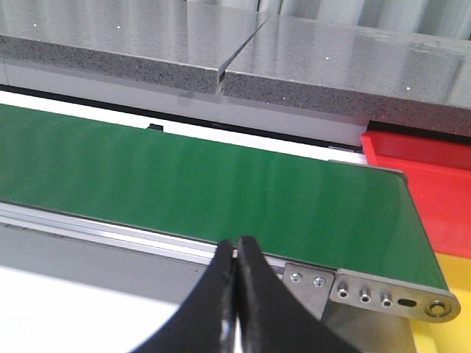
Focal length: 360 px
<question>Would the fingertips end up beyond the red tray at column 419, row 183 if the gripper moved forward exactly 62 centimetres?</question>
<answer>Yes.</answer>
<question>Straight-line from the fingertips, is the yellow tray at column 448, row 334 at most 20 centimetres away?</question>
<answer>No.</answer>
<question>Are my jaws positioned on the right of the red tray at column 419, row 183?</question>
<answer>No.</answer>
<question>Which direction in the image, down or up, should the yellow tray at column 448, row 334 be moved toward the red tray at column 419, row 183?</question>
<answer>up</answer>
